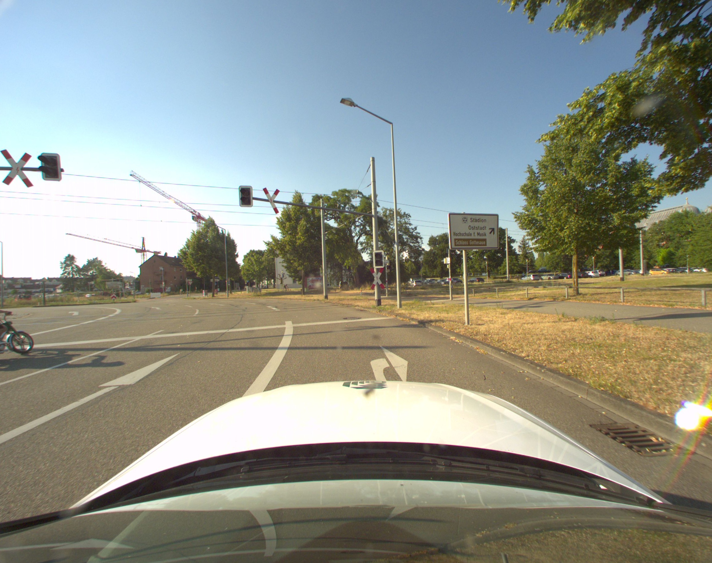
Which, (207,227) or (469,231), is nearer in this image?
(469,231)

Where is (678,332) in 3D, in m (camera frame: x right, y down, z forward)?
(7.06, 1.15, 5.92)

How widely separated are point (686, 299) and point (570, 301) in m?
3.66

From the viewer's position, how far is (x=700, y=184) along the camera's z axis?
518 cm

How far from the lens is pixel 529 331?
22.5 feet

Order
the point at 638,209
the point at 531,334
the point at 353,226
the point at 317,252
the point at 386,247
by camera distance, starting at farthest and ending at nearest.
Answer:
the point at 386,247 → the point at 353,226 → the point at 317,252 → the point at 638,209 → the point at 531,334

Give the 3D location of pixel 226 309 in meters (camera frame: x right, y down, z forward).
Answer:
(-8.90, 1.95, 17.66)

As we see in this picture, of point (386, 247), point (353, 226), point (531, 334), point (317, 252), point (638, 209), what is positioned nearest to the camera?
point (531, 334)

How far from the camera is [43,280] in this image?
36.4 meters

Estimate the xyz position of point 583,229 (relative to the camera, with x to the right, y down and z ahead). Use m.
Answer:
(11.21, -2.52, 13.44)

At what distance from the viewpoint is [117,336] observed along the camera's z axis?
8.52m

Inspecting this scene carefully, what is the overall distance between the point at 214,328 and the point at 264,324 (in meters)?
1.70

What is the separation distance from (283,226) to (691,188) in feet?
87.8

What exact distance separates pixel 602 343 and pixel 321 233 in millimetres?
25207

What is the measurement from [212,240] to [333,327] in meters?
37.1

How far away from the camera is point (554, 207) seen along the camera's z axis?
48.7 ft

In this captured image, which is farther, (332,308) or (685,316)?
(332,308)

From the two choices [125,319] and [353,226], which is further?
[353,226]

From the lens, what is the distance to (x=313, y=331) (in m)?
8.24

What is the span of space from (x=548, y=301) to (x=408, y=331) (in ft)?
31.9

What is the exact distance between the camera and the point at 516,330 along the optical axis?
7094 millimetres

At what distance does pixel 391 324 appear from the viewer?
366 inches

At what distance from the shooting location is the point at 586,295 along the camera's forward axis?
14209mm
